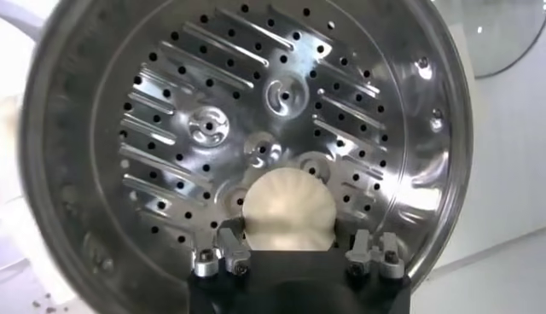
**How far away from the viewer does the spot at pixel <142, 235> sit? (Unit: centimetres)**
24 cm

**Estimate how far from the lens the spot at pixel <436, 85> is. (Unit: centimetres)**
22 cm

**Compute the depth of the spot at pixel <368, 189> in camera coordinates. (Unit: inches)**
11 in

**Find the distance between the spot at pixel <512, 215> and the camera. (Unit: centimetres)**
50 cm

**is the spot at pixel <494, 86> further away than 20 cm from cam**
Yes

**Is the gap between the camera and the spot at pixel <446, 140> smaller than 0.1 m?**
No

